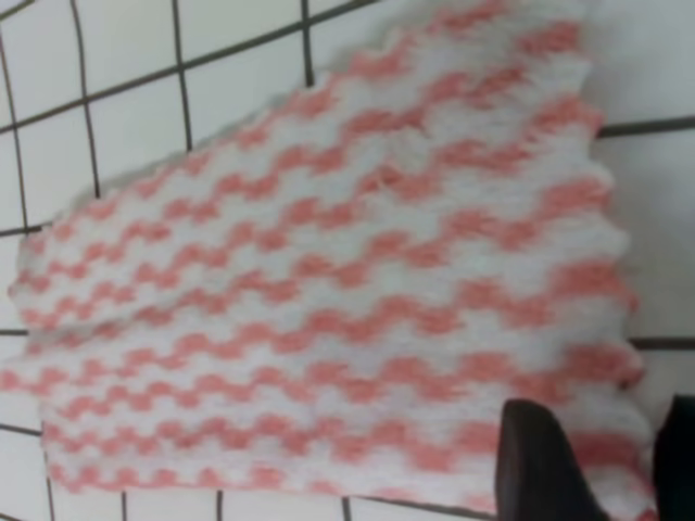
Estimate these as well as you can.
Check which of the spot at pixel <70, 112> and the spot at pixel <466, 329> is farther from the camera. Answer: spot at pixel <70, 112>
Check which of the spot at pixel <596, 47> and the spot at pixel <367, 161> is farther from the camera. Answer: spot at pixel <367, 161>
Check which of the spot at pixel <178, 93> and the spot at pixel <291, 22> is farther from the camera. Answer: spot at pixel <178, 93>
